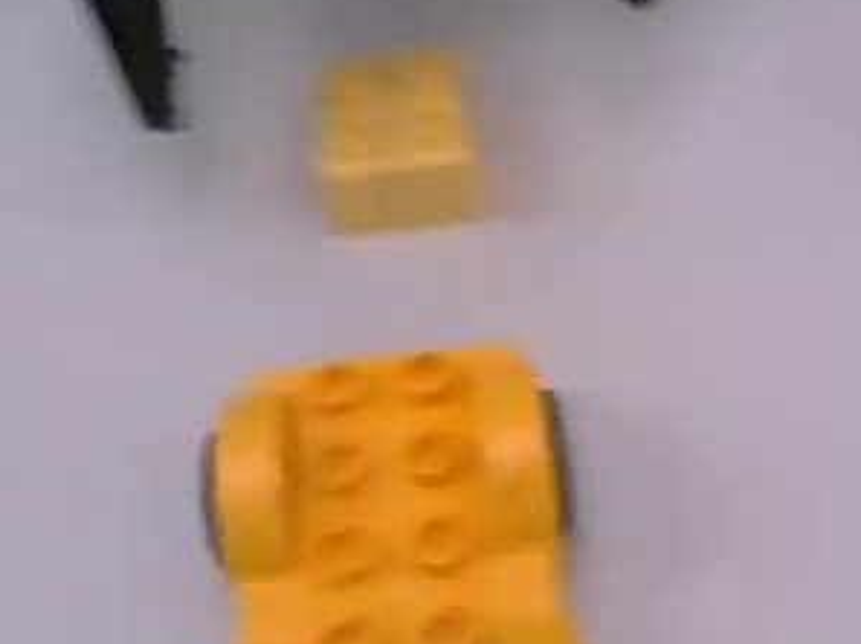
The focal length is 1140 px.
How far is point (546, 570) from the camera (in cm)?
18.1
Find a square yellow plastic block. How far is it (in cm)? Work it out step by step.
Pixel: (398, 161)
Edges: (384, 57), (406, 227)
Size in the image = √((406 − 384)² + (227 − 57)²) = 171 px
Real size ≈ 3.8 cm
Distance from the camera = focal length × real size / size in the image = 1140 × 3.8 / 171 = 25.3 cm
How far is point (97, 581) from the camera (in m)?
0.21
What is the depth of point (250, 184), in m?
0.26
